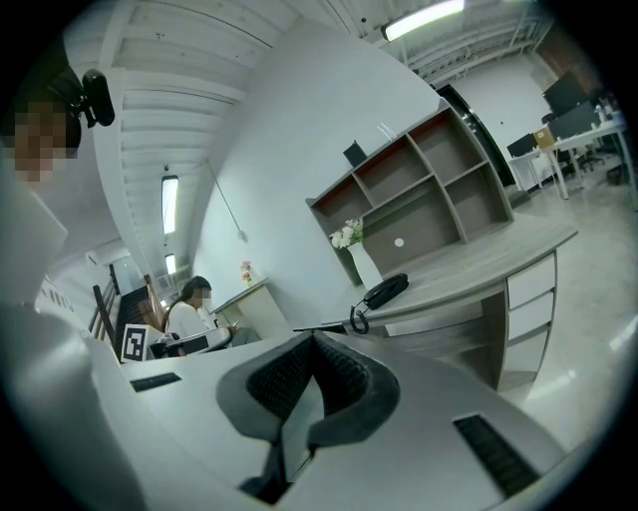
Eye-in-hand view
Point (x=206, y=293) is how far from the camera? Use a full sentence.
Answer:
The picture puts point (x=206, y=293) at a depth of 93.9 cm.
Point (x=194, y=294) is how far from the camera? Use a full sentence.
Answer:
The picture puts point (x=194, y=294) at a depth of 84.8 cm.
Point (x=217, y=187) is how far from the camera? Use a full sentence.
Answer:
The picture puts point (x=217, y=187) at a depth of 155.3 cm.
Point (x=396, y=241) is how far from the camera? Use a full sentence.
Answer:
The picture puts point (x=396, y=241) at a depth of 77.4 cm.
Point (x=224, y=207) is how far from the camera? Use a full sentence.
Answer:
The picture puts point (x=224, y=207) at a depth of 157.8 cm.
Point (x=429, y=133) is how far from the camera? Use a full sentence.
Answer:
The picture puts point (x=429, y=133) at a depth of 50.1 cm.
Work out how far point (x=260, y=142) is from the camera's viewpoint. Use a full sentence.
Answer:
Judging by eye, point (x=260, y=142) is 103.8 cm from the camera.
